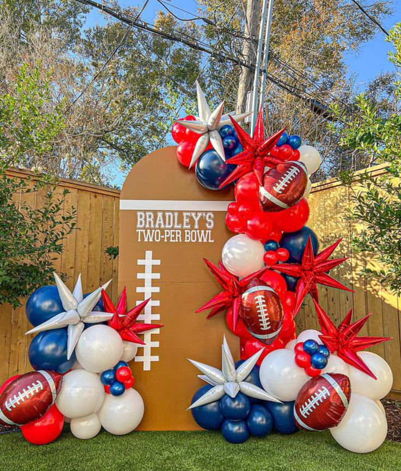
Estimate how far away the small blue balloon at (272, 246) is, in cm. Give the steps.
Opposite edges: (263, 245), (279, 245)
Physical size ≈ 11.3 cm
Apparent size = 279 - 263 = 16 px
Focal length ≈ 380 px
Depth = focal length · physical size / apparent size = 380 · 11.3 / 16 = 268.4 cm
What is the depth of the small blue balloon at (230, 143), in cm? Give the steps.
Opposite edges: (230, 135), (230, 151)
Physical size ≈ 11.9 cm
Apparent size = 151 - 135 = 16 px
Depth = focal length · physical size / apparent size = 380 · 11.9 / 16 = 282.6 cm
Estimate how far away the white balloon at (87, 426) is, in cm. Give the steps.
Opposite edges: (70, 431), (100, 423)
Physical size ≈ 20.7 cm
Apparent size = √((100 - 70)² + (431 - 423)²) = 31 px
Depth = focal length · physical size / apparent size = 380 · 20.7 / 31 = 253.7 cm
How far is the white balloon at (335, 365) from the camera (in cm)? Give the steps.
Opposite edges: (321, 371), (349, 374)
Physical size ≈ 18.0 cm
Apparent size = √((349 - 321)² + (374 - 371)²) = 28 px
Depth = focal length · physical size / apparent size = 380 · 18.0 / 28 = 244.3 cm
